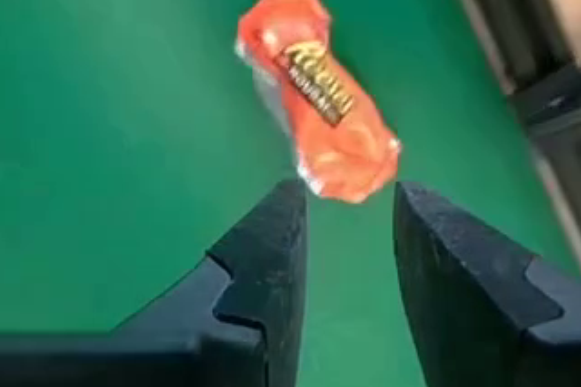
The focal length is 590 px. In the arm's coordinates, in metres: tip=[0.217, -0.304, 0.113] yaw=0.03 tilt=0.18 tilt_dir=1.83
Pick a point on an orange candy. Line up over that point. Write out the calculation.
Orange candy: pixel (344, 140)
Going straight down, the gripper lands at: (348, 121)
Error right in the image ≈ -0.001 m
Error up in the image ≈ -0.007 m
Image right, in the arm's axes = (cos(yaw), sin(yaw)) = (cos(0.03), sin(0.03)) = (1.000, 0.030)
Image up, in the arm's axes = (-sin(yaw), cos(yaw)) = (-0.030, 1.000)
Move = error right · image right + error up · image up = -0.001 · (1.000, 0.030) + (-0.007) · (-0.030, 1.000) = (-0.001, -0.007) m
Goal = tip + move = (0.217, -0.304) + (-0.001, -0.007) = (0.216, -0.311) m
Length of the move = √((-0.001)² + (-0.007)²) = 0.007 m
Already lined up (within 0.02 m)? 0.007 < 0.02, so yes
